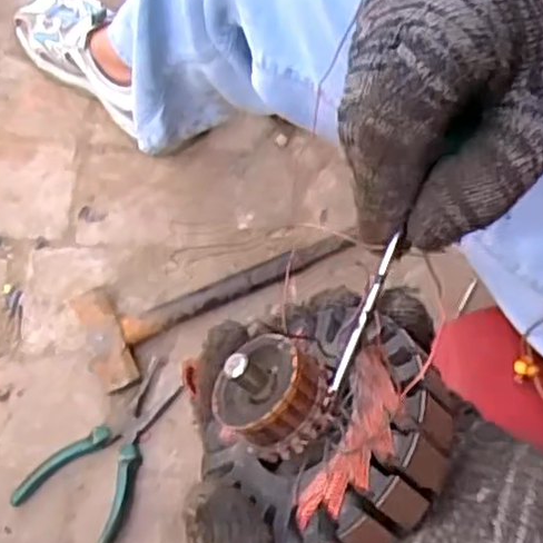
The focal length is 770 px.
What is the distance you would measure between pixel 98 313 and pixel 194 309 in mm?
93

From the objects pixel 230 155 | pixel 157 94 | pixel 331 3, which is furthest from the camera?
pixel 230 155

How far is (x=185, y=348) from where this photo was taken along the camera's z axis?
0.766m

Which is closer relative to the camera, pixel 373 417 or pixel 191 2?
pixel 373 417

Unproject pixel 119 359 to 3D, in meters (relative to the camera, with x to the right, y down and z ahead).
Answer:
(-0.145, 0.084, 0.745)

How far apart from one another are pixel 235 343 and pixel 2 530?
559 millimetres

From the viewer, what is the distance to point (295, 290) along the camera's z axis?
0.788 meters

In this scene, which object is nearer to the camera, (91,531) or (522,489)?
(522,489)

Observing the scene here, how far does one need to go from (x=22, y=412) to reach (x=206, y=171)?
1.021 feet

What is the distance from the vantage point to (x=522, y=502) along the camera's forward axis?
0.733 ft

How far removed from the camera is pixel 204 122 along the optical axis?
0.766 m

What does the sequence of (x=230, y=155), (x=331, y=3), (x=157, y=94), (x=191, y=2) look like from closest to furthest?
(x=331, y=3), (x=191, y=2), (x=157, y=94), (x=230, y=155)

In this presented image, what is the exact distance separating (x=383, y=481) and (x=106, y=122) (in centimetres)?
73.6

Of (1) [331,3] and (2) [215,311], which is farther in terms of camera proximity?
(2) [215,311]

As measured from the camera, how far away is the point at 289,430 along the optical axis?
0.214m

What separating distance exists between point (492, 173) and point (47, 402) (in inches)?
24.39

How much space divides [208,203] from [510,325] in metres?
0.396

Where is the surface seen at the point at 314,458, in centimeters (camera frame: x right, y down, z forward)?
(1.2, 5.3, 22.1)

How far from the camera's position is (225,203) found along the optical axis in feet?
2.749

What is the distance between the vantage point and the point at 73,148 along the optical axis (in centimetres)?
84.3

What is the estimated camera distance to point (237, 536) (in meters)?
0.208

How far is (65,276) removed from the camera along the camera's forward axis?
80.4 centimetres

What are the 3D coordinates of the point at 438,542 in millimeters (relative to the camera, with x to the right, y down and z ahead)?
(45, 72, 209)
